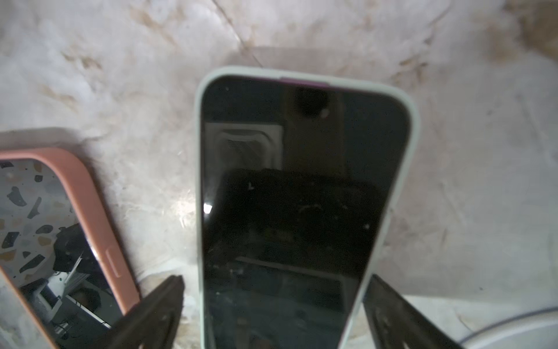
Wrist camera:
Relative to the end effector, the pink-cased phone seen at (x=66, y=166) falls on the left.
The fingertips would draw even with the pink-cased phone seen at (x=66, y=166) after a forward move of 1.1 cm.
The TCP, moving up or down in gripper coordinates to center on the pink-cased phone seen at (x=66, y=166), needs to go 5.3 cm up.
